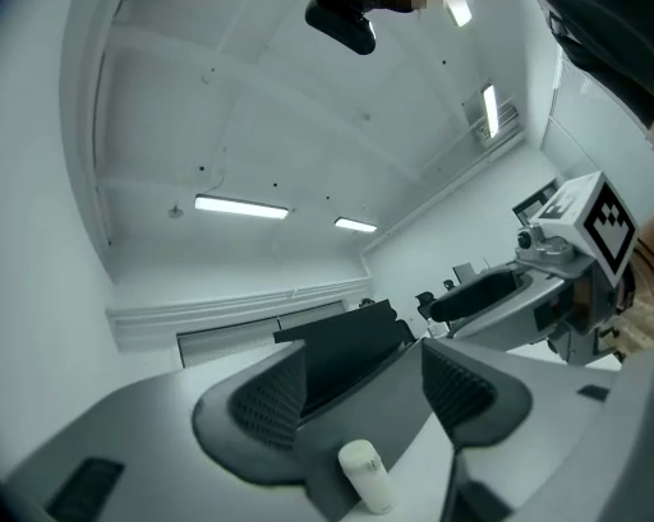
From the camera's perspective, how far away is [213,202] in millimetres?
2084

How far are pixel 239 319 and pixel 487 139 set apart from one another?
591.4 centimetres

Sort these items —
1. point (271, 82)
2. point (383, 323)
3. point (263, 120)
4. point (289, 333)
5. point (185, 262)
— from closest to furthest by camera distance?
1. point (289, 333)
2. point (383, 323)
3. point (271, 82)
4. point (263, 120)
5. point (185, 262)

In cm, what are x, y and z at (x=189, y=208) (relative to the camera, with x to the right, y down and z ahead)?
(-210.5, -75.8, 265.0)

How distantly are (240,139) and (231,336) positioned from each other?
302.9 cm

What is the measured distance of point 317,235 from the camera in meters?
4.64

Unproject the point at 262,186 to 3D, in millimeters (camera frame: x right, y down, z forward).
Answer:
(-1035, -1146, 2906)

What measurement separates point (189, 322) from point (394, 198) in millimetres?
4893

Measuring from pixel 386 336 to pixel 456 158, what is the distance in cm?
450.2

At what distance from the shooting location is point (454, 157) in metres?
3.41

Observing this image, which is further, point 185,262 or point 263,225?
point 263,225

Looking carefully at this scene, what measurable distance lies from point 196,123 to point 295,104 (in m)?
1.13

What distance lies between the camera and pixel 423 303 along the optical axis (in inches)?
104.17

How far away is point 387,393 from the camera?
46.6 centimetres

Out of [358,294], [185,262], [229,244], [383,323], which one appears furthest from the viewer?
[358,294]

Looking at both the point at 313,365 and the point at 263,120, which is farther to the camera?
the point at 263,120

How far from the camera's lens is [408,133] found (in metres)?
2.78

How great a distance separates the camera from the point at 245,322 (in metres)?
3.44

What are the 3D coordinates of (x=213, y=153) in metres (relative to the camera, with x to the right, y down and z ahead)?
(-1.458, -1.308, 2.117)

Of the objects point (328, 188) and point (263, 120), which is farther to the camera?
point (328, 188)

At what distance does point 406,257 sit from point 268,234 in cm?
321.7

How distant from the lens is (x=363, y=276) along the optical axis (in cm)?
528.6

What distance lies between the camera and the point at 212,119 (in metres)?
1.74
